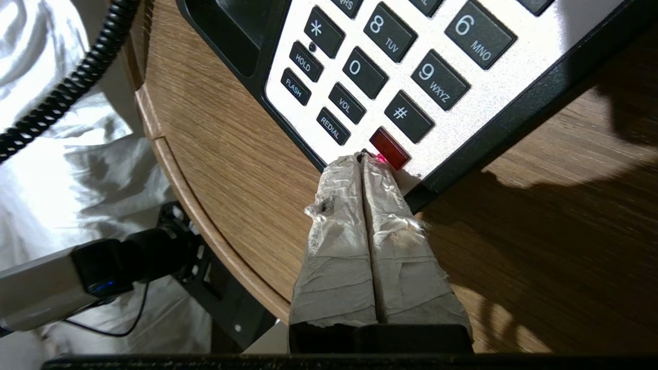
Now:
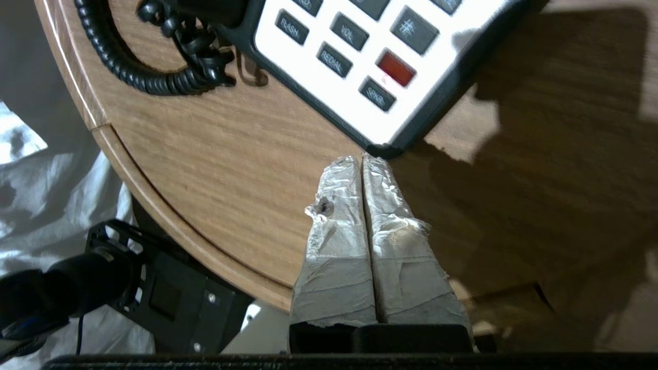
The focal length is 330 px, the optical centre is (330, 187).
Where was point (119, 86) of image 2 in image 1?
[171, 105]
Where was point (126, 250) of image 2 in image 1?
[187, 230]
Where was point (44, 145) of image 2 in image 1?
[130, 131]
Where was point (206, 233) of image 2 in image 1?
[236, 248]
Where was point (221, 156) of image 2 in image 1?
[250, 184]
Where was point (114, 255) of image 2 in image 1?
[177, 234]
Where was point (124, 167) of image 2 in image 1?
[173, 177]
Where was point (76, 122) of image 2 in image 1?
hidden
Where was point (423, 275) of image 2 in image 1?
on the gripper
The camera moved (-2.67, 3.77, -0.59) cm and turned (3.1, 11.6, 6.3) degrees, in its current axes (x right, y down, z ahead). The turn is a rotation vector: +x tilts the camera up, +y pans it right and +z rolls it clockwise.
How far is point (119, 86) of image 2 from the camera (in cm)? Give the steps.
Match in image 1: (171, 105)
Lens distortion: small
Corrected for the turn = (171, 105) rotated by (-3.1, -11.6, -6.3) degrees = (72, 138)
Parallax in y = 138 - 86 = 52 px
Pixels from centre = 138 - 187 = -49 px
Depth = (focal length × move down - pixels from centre × move ahead) / parallax = (330 × 3.77 - (-49) × (-0.59)) / 52 = (1244.1 - 28.91) / 52 = 1215.19 / 52 = 23.4 cm
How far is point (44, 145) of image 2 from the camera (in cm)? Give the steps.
Match in image 1: (130, 131)
Lens distortion: small
Corrected for the turn = (130, 131) rotated by (-3.1, -11.6, -6.3) degrees = (21, 171)
Parallax in y = 171 - 145 = 26 px
Pixels from centre = 171 - 187 = -16 px
Depth = (focal length × move down - pixels from centre × move ahead) / parallax = (330 × 3.77 - (-16) × (-0.59)) / 26 = (1244.1 - 9.44) / 26 = 1234.66 / 26 = 47.5 cm
